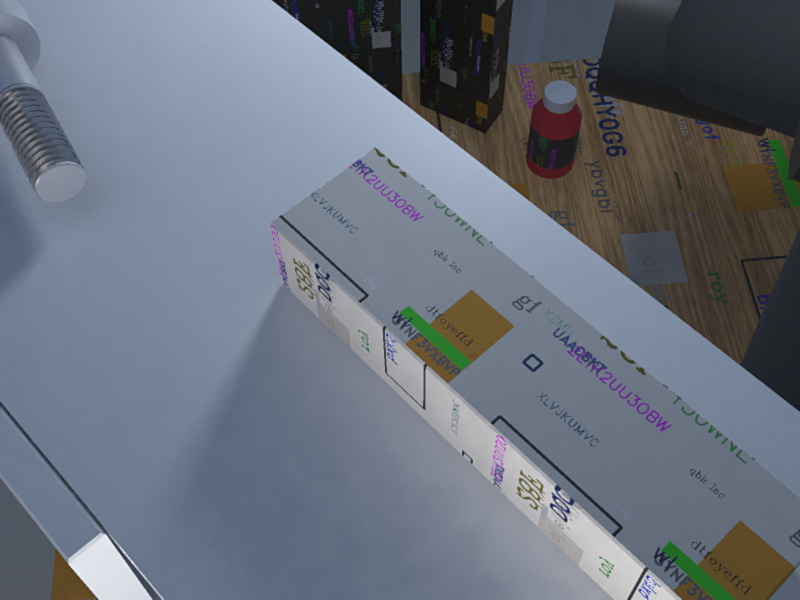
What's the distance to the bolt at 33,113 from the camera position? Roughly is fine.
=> 394 millimetres
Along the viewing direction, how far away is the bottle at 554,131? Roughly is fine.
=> 1010 millimetres
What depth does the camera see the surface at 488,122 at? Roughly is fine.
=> 1092 millimetres
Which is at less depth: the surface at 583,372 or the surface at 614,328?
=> the surface at 583,372
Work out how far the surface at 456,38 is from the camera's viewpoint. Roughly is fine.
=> 1016 millimetres
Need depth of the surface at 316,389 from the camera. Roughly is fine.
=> 361 millimetres
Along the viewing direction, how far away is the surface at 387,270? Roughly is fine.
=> 342 millimetres
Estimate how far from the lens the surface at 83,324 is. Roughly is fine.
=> 376 millimetres
